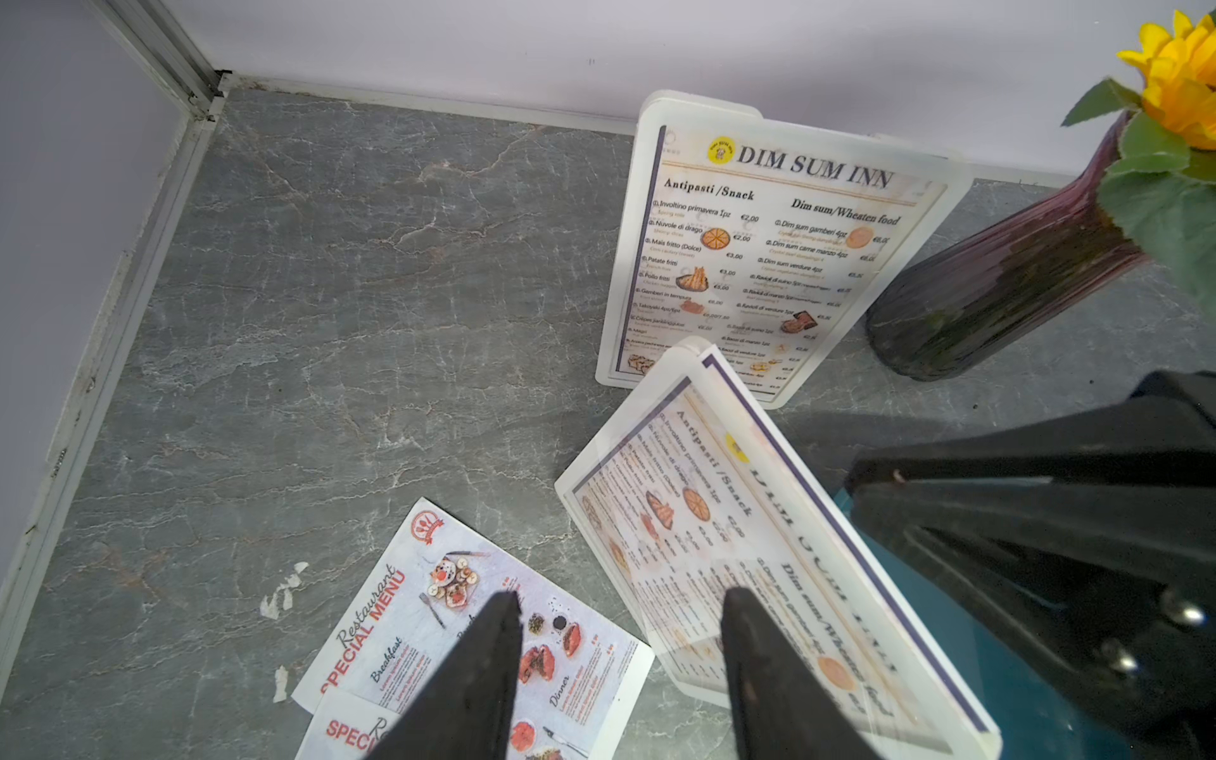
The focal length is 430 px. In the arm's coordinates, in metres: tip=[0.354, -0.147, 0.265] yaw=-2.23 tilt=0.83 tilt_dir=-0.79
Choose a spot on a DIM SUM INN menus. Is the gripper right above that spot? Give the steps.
DIM SUM INN menus: pixel (776, 263)
Where the gripper would land: (568, 565)
Offset right in the image ≈ 0.114 m
Offset up in the image ≈ 0.162 m
Image right, in the arm's axes = (cos(yaw), sin(yaw)) = (cos(-2.23), sin(-2.23)) = (-0.612, -0.790)
Image up, in the arm's axes = (-sin(yaw), cos(yaw)) = (0.790, -0.612)
Move = offset right × image right + offset up × image up = 0.114 × (-0.612, -0.790) + 0.162 × (0.790, -0.612) = (0.058, -0.189) m
Target = tip + move = (0.354, -0.147) + (0.058, -0.189) = (0.412, -0.336) m
Distance to move = √(0.058² + (-0.189)²) = 0.198 m
Lined up (within 0.02 m)? 0.198 ≥ 0.02, so no
